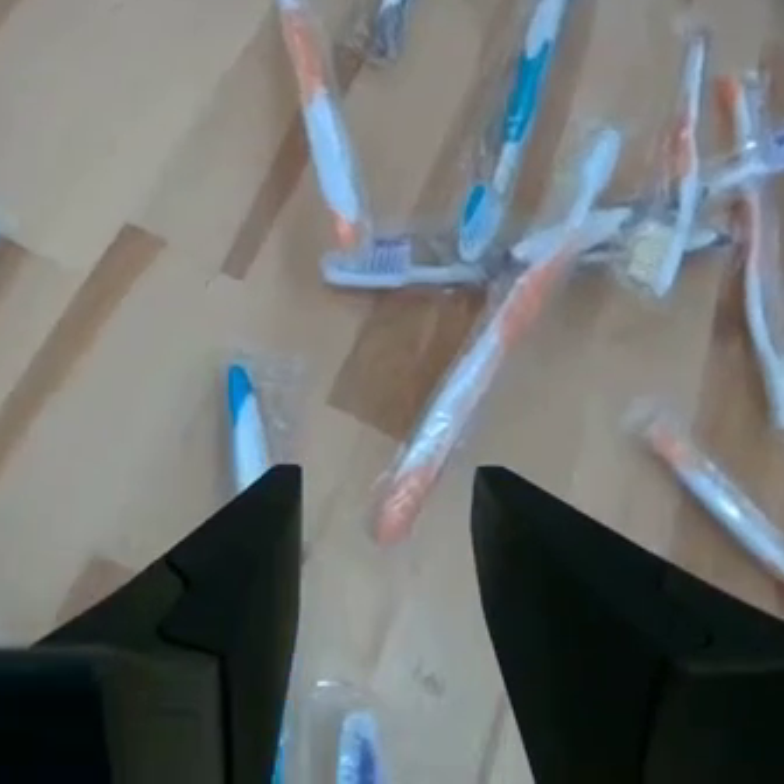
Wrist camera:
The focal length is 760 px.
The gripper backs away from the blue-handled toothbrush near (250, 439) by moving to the right.
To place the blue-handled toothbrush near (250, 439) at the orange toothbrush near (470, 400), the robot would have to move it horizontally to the right in the image.
